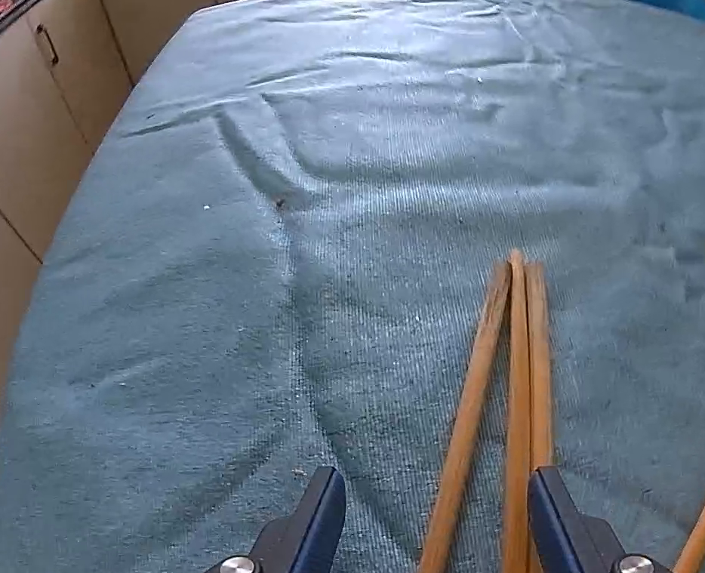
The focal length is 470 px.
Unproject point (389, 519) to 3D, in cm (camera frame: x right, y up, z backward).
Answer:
(0.9, -6.7, -12.3)

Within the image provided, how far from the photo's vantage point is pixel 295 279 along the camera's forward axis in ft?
0.58

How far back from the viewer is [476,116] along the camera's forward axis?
23.2 cm

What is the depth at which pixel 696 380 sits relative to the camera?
0.13 meters

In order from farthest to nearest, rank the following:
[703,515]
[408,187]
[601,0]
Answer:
1. [601,0]
2. [408,187]
3. [703,515]

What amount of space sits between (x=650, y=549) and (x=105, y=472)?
0.19 meters

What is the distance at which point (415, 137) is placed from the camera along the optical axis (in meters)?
0.22

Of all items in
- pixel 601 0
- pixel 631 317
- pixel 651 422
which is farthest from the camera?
pixel 601 0

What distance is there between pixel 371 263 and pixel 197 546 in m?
0.12

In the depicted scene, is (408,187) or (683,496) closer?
(683,496)

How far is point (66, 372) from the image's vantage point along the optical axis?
0.543ft

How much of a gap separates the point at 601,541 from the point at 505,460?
0.06 m

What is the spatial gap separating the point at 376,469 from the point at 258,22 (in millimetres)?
370

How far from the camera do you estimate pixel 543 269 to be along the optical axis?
0.17 metres

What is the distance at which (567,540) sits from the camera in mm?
73

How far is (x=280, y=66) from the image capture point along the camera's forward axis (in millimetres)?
289

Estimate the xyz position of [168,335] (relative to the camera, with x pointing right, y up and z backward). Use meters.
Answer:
(-0.072, -0.017, -0.170)

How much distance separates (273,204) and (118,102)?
4.714ft

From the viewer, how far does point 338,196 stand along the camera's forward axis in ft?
0.67

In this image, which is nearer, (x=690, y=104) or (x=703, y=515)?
(x=703, y=515)

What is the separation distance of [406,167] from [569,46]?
0.653 ft

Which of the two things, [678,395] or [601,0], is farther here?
[601,0]

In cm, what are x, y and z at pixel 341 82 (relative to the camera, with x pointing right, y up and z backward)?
(-1.1, 12.4, -26.4)
